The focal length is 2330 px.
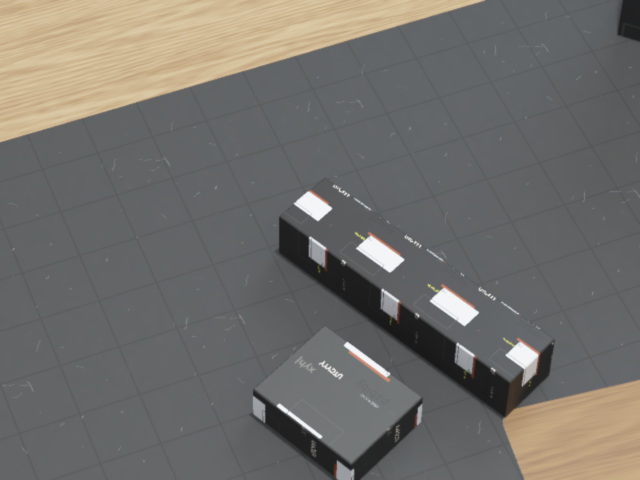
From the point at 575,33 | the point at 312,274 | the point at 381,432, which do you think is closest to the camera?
the point at 381,432

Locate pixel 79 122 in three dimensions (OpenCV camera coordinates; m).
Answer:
(-0.174, -0.085, 1.691)

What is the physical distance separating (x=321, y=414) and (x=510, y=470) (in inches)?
5.06

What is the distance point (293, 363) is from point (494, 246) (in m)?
0.187

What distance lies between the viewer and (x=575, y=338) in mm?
1578

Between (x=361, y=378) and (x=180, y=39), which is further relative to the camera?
(x=180, y=39)

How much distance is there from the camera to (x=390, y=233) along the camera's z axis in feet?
5.175

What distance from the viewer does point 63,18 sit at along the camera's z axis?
2709 mm

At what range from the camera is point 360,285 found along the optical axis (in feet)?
5.135

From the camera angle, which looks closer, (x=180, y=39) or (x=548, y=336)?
(x=548, y=336)

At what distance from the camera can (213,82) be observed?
1.716 metres

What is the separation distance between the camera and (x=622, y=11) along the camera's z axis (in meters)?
1.729

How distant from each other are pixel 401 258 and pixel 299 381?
0.115 meters

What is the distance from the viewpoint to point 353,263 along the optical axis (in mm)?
1561

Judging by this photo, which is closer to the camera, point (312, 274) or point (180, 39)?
point (312, 274)

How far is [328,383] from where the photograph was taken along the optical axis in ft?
4.975

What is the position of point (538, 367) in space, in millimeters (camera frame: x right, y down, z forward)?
(143, 84, 1532)

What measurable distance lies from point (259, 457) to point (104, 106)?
1.166 meters

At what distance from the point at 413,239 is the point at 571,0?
0.263 meters

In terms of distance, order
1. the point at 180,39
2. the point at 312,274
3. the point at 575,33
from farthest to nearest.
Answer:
1. the point at 180,39
2. the point at 575,33
3. the point at 312,274

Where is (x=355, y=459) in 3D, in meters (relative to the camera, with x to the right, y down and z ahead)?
(0.023, 0.139, 1.481)

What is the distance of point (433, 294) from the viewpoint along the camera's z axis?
1.546m

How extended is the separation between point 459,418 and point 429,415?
20 mm
